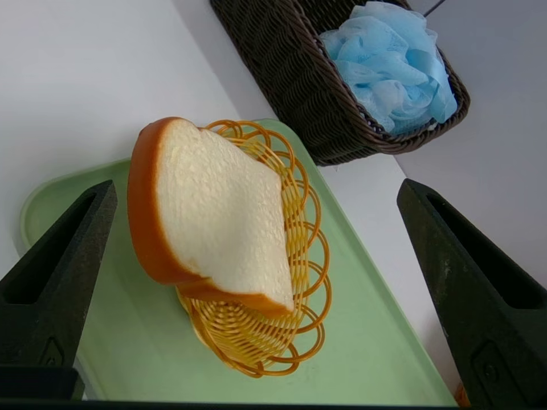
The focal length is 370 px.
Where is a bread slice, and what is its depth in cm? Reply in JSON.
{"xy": [204, 192], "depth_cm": 21.0}
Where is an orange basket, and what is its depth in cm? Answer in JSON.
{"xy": [250, 339], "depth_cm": 25.0}
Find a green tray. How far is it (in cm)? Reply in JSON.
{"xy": [146, 362], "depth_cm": 23.5}
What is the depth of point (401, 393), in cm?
32.8
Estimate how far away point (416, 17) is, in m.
0.32
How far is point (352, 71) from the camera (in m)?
0.31
